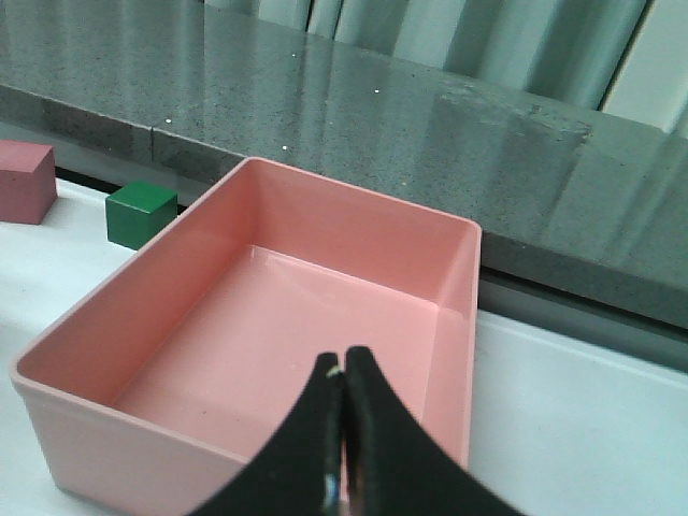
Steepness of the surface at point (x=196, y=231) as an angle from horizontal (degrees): 85 deg
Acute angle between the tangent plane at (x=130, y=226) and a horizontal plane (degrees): 90 deg
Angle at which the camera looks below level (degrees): 34 deg
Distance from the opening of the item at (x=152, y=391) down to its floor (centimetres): 9.5cm
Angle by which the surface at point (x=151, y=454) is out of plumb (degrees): 4 deg
